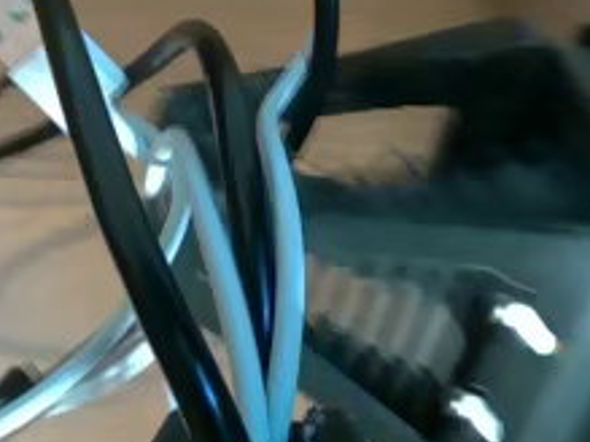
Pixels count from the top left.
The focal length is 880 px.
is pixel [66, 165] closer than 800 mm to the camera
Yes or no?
Yes
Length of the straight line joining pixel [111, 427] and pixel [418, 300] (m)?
About 0.32 m
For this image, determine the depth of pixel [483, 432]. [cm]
About 15 cm
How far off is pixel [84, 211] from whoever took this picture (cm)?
About 39 cm
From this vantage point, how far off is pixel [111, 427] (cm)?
About 43 cm
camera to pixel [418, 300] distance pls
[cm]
About 15 cm
